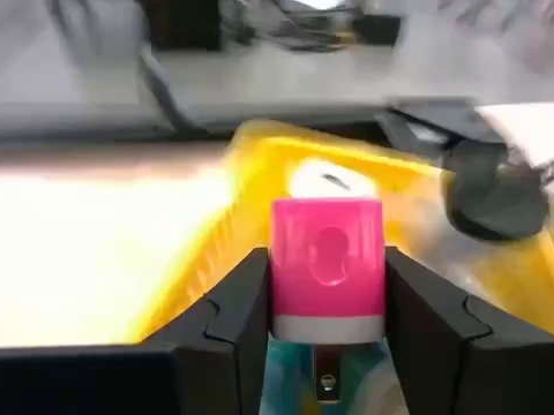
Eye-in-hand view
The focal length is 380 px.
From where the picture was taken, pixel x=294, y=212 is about 0.090 m away.
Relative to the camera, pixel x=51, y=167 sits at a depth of 0.217 m.
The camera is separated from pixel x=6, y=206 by 0.195 m.
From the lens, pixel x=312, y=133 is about 0.245 m away.
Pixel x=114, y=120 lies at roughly 0.230 m from the camera.
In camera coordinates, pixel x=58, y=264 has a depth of 0.171 m.
